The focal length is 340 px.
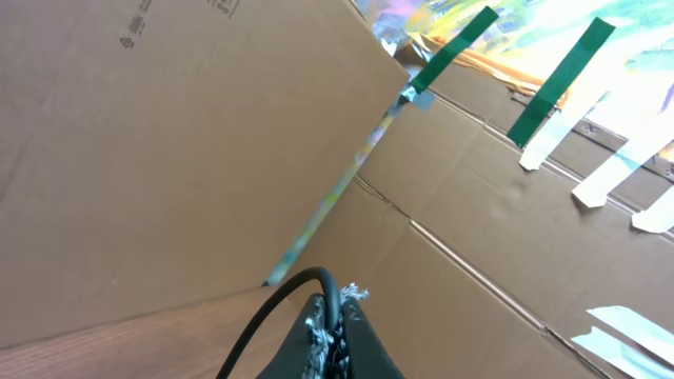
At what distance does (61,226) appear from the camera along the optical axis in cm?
48.3

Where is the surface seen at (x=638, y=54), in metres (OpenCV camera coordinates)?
(0.605, -0.273, 0.681)

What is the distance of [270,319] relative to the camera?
3.087 ft

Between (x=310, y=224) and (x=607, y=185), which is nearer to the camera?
(x=607, y=185)

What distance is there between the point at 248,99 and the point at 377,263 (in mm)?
580

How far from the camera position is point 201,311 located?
824 millimetres

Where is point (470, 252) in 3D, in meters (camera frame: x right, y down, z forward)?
(0.320, 0.150, 0.827)

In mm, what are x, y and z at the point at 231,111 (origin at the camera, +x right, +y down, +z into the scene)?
(-178, -132, 570)

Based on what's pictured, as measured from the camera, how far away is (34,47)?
1.139 feet

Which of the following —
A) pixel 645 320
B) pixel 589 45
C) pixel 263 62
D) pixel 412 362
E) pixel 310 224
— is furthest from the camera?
pixel 310 224

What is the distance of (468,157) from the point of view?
0.84 meters

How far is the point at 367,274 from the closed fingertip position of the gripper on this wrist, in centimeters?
89.9

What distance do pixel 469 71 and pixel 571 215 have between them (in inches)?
16.25

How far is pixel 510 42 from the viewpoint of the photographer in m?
0.81

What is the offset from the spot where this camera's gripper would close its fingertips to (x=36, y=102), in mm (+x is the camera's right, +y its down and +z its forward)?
(-334, -131, 281)

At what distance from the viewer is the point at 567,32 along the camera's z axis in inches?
29.54

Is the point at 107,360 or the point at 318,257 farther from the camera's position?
the point at 318,257

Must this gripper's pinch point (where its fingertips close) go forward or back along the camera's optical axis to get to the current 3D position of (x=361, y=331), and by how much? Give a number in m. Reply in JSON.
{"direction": "back", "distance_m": 0.025}

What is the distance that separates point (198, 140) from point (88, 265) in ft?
0.89

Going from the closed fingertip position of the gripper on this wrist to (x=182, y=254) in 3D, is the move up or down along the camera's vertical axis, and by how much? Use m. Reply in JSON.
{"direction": "down", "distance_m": 0.098}

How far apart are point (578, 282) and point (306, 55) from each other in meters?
0.72

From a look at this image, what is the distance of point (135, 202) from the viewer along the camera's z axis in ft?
1.78

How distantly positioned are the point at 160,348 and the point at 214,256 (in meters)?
0.21

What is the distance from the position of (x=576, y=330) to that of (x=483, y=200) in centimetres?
32.5

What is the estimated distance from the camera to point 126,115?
45.3 centimetres

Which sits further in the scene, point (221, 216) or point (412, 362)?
point (412, 362)

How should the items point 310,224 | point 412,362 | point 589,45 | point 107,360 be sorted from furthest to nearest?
point 310,224
point 412,362
point 589,45
point 107,360
